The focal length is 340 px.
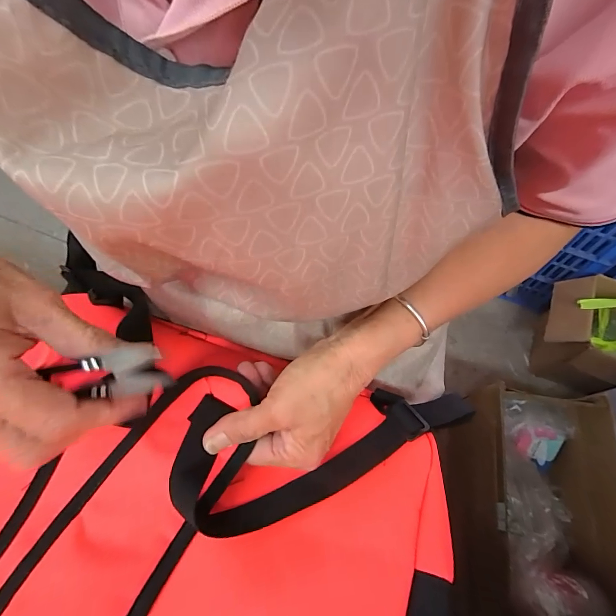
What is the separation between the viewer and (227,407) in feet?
0.813

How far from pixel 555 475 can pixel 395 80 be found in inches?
38.20

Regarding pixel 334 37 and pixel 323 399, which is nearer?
pixel 334 37

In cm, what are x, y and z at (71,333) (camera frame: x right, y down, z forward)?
(-12.2, 1.4, 19.2)

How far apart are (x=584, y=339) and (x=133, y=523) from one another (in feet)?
3.167

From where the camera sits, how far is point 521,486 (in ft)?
2.125

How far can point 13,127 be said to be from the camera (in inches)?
5.14

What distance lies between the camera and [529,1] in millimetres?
93

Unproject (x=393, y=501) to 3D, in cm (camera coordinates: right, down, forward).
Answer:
(6.0, 13.4, 22.8)

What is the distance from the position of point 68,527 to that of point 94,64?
0.248 meters

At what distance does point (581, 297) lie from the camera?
0.816 m

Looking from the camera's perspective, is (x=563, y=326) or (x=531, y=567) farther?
(x=563, y=326)

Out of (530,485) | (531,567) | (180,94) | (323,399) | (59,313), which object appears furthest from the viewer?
(530,485)

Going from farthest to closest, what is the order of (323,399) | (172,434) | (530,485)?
(530,485) → (172,434) → (323,399)

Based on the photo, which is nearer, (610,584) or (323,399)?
(323,399)

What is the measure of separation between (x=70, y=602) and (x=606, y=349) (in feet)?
3.673

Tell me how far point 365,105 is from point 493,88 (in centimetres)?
4.7

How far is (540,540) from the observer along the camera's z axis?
58.2cm

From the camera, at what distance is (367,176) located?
135 millimetres

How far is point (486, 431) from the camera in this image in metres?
0.662

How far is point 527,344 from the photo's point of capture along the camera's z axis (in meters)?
1.034

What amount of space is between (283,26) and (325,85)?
0.019 m

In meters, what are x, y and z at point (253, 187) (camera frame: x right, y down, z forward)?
(-0.018, -0.042, 0.123)
